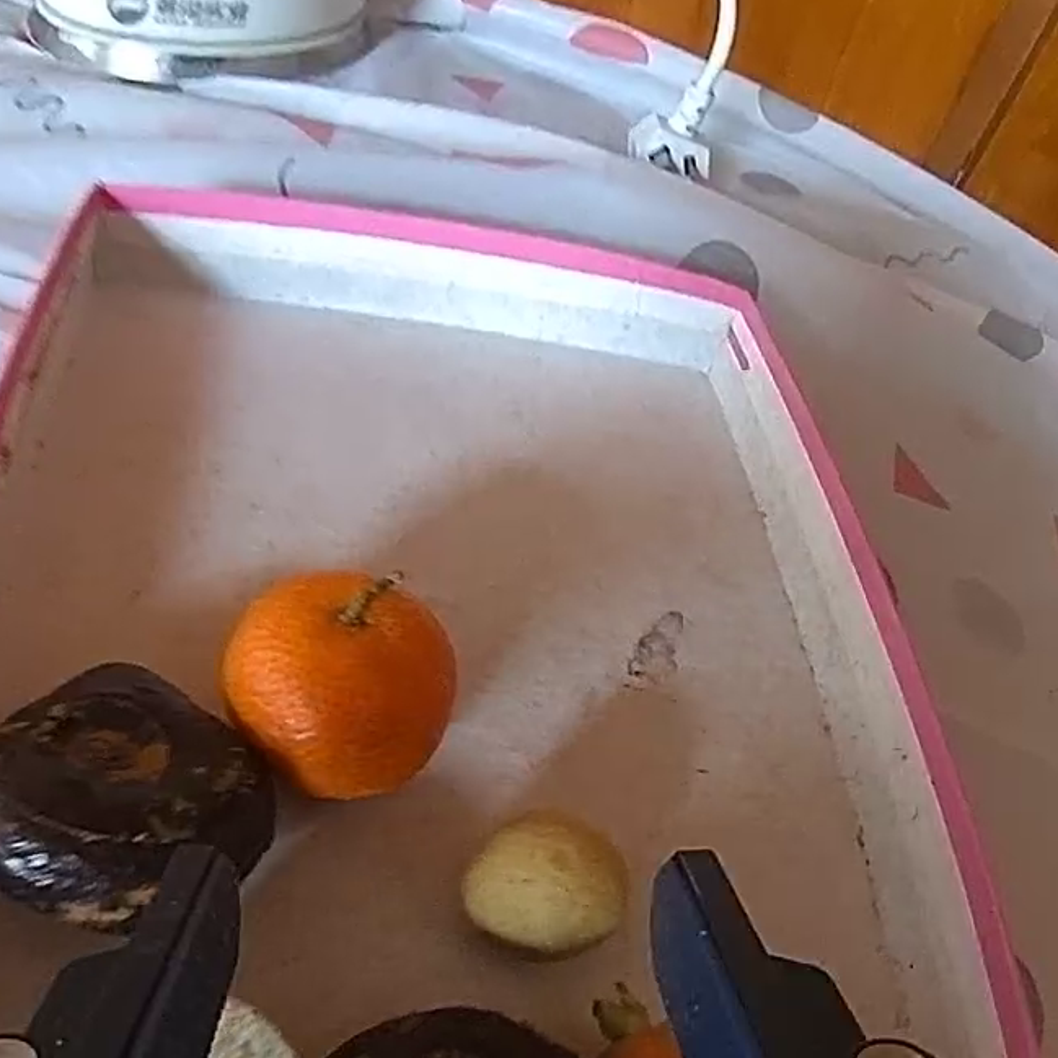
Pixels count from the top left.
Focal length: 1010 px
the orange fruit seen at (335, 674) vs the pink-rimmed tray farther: the pink-rimmed tray
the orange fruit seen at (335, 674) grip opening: 1.5 in
